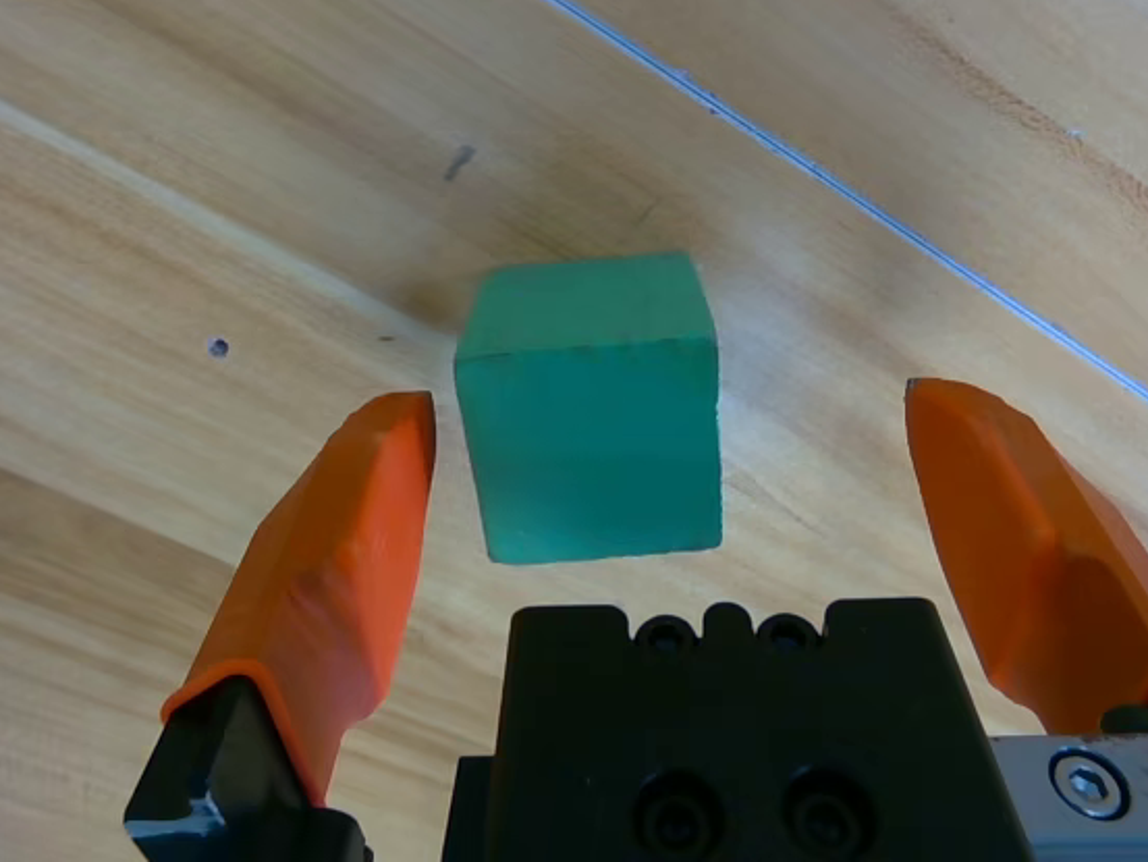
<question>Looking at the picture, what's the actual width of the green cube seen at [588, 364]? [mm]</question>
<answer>39mm</answer>
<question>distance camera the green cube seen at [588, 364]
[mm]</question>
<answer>124mm</answer>
